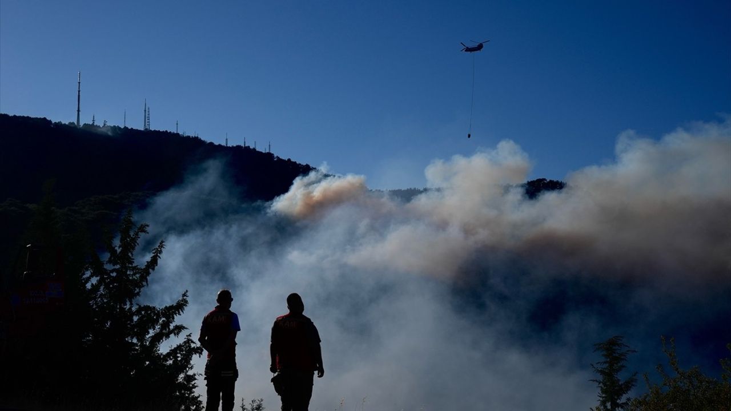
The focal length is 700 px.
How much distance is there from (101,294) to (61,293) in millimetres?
13453

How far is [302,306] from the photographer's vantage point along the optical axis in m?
10.7

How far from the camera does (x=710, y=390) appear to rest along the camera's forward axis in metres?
17.3

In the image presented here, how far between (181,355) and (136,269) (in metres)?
4.81

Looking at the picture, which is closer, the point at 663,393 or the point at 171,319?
the point at 663,393

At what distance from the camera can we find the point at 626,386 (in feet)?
204

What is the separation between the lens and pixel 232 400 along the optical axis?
11438 mm

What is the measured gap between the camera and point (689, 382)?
17750mm

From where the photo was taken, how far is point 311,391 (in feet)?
36.6

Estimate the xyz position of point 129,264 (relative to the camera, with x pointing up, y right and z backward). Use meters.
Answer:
(-2.43, -9.80, -28.98)

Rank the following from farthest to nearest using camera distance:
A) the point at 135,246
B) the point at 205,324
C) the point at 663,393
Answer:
1. the point at 135,246
2. the point at 663,393
3. the point at 205,324

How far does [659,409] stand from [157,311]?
20705 millimetres

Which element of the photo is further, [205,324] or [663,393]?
[663,393]

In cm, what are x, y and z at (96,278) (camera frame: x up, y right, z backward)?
(-309, -1142, -2956)

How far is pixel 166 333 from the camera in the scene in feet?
99.9

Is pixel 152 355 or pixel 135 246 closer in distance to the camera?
pixel 152 355

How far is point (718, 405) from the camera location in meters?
16.8

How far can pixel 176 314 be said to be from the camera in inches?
1241

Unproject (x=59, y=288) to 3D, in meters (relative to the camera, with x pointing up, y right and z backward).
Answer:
(-1.71, -6.32, -14.37)

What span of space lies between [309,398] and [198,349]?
21.5 meters

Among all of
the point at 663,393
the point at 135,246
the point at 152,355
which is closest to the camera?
the point at 663,393

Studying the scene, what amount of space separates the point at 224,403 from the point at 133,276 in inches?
741

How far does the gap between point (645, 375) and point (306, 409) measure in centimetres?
1124
